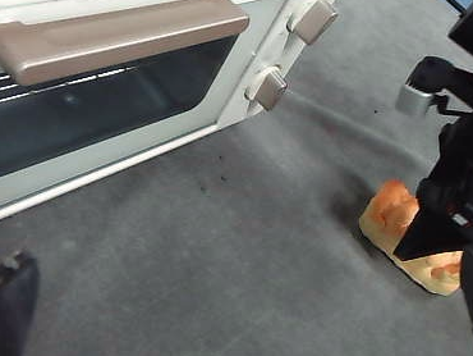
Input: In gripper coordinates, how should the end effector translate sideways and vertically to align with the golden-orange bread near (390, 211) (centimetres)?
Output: right: 11.8 cm and down: 17.2 cm
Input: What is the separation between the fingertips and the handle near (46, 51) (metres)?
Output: 0.148 m
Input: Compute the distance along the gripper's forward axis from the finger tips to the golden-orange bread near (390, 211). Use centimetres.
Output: 33.6 cm
